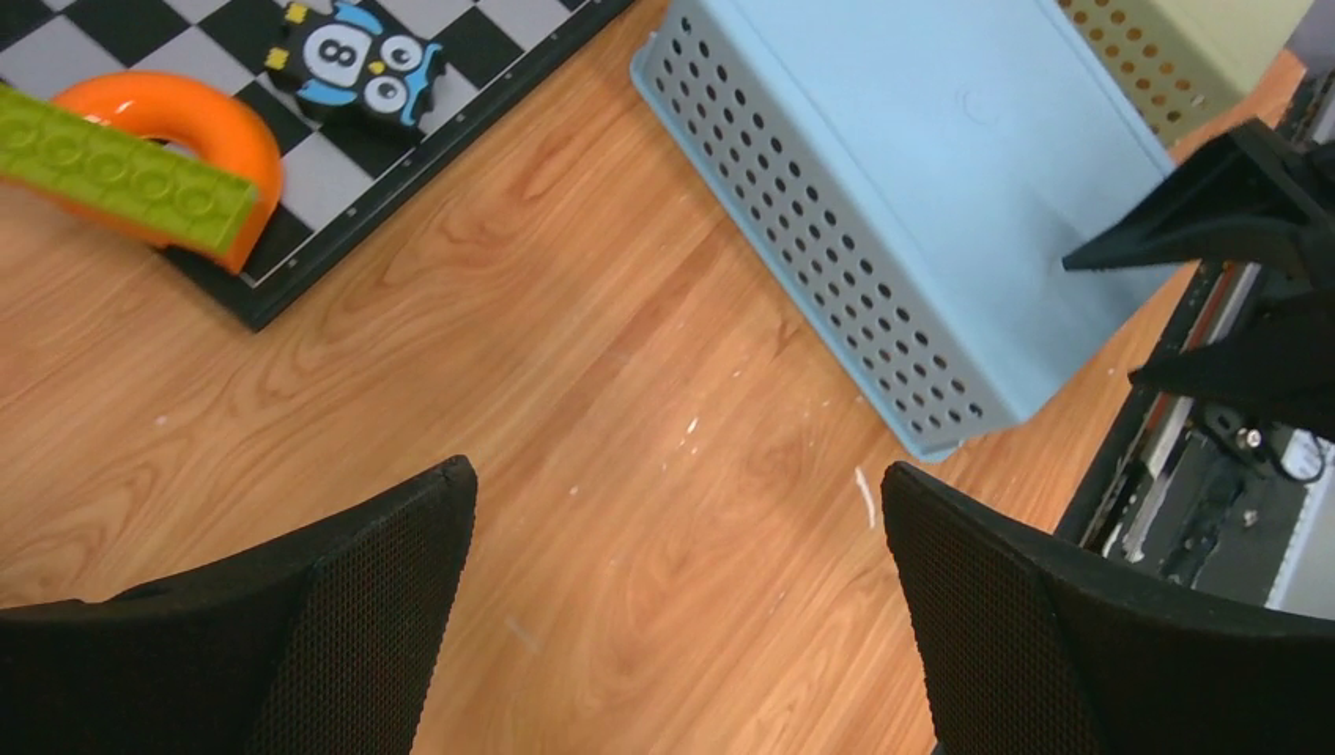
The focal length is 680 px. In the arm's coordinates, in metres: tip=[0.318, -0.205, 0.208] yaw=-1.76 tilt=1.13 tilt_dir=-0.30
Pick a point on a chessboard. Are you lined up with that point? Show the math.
Chessboard: pixel (71, 40)
Where the gripper would land if lowered vertically: (583, 515)
Error right in the picture: about -0.238 m
Error up in the picture: about 0.195 m
Picture right, in the arm's axes = (cos(yaw), sin(yaw)) = (cos(-1.76), sin(-1.76)) = (-0.188, -0.982)
Picture up, in the arm's axes = (-sin(yaw), cos(yaw)) = (0.982, -0.188)
Move = error right * picture right + error up * picture up = -0.238 * (-0.188, -0.982) + 0.195 * (0.982, -0.188) = (0.236, 0.197) m
Goal = tip + move = (0.318, -0.205) + (0.236, 0.197) = (0.554, -0.008) m
Length of the move = sqrt(0.236^2 + 0.197^2) = 0.307 m
Lined up (within 0.02 m)? 0.307 >= 0.02, so no
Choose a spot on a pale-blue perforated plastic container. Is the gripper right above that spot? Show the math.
Pale-blue perforated plastic container: pixel (915, 137)
Where the gripper would land if lowered vertically: (583, 515)
Error right in the picture: about 0.142 m
Error up in the picture: about 0.181 m
Picture right, in the arm's axes = (cos(yaw), sin(yaw)) = (cos(-1.76), sin(-1.76)) = (-0.188, -0.982)
Picture up, in the arm's axes = (-sin(yaw), cos(yaw)) = (0.982, -0.188)
Move = error right * picture right + error up * picture up = 0.142 * (-0.188, -0.982) + 0.181 * (0.982, -0.188) = (0.151, -0.173) m
Goal = tip + move = (0.318, -0.205) + (0.151, -0.173) = (0.469, -0.378) m
Length of the move = sqrt(0.151^2 + (-0.173)^2) = 0.230 m
Lined up (within 0.02 m)? 0.230 >= 0.02, so no
